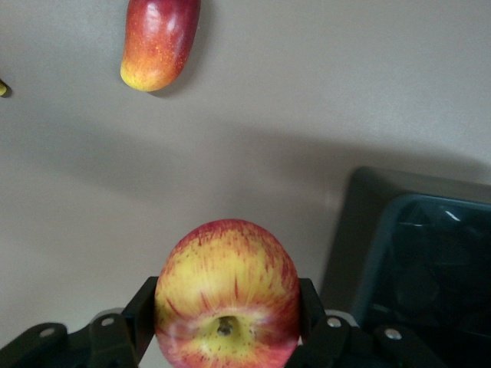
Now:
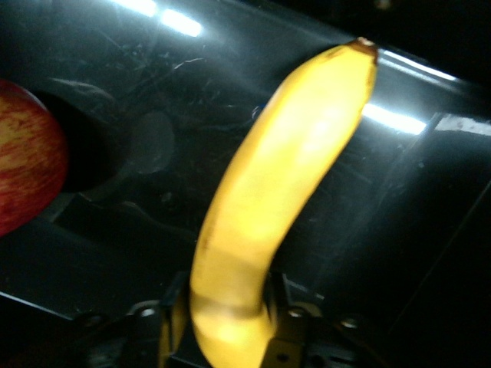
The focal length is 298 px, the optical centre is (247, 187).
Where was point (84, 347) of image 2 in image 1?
on the gripper
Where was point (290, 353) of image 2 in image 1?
on the gripper
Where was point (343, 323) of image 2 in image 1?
on the gripper
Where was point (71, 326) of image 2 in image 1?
on the gripper
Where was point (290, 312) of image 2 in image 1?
on the gripper
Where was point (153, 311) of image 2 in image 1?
on the gripper
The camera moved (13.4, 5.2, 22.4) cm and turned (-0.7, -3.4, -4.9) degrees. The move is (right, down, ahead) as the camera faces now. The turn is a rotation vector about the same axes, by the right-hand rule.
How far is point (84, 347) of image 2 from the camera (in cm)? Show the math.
Same point in image 1: it moves with the camera, so can't triangulate
Depth ≈ 9.8 cm
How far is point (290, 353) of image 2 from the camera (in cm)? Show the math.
Same point in image 1: it moves with the camera, so can't triangulate
Depth ≈ 8.7 cm
